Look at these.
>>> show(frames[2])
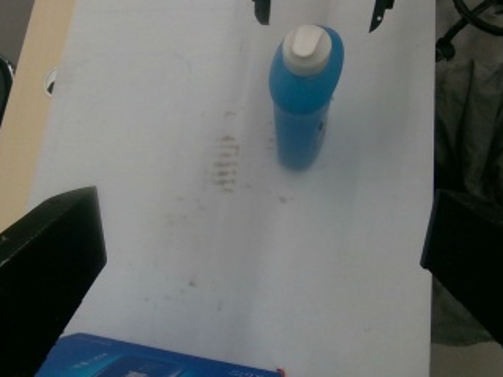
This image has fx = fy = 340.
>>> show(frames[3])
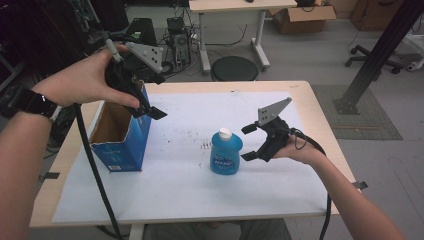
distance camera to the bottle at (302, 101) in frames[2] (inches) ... 10.0
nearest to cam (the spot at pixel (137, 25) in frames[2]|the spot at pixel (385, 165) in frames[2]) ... spot at pixel (385, 165) in frames[2]
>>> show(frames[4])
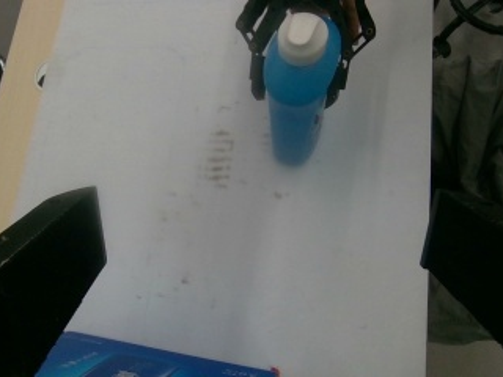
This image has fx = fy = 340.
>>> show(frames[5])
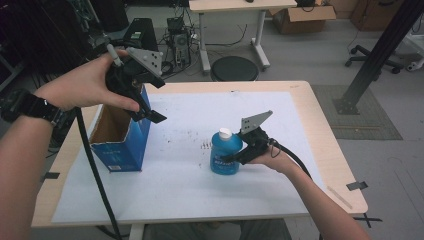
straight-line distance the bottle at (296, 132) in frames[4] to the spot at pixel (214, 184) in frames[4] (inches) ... 5.4
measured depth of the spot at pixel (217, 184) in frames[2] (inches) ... 16.5
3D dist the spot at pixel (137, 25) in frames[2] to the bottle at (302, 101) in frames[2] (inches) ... 13.7
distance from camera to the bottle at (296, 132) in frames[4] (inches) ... 12.1
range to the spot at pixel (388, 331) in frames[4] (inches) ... 14.1
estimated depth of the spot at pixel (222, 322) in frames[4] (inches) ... 14.7
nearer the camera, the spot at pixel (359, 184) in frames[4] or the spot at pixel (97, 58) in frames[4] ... spot at pixel (359, 184) in frames[4]
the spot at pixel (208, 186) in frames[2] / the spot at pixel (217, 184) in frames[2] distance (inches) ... 0.5
